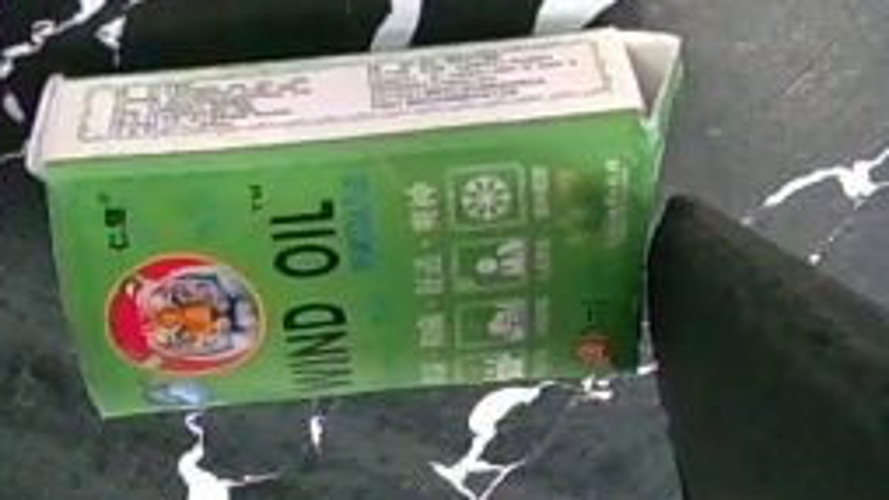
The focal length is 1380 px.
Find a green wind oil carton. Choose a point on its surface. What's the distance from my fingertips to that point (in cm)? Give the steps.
Where the fingertips would meet: at (287, 226), depth ≈ 14.9 cm
Green wind oil carton: at (435, 215), depth ≈ 12.9 cm
Ahead = object depth - fingertip depth = 12.9 - 14.9 = -2.0 cm
Right of the fingertips ≈ 1.4 cm
Down from the fingertips ≈ -0.3 cm
Total distance = √(ahead² + right² + down²) = √((-2.0)² + 1.4² + (-0.3)²) = 2.5 cm
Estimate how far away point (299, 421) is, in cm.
16.9
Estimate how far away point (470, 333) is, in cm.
13.7
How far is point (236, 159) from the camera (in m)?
0.127
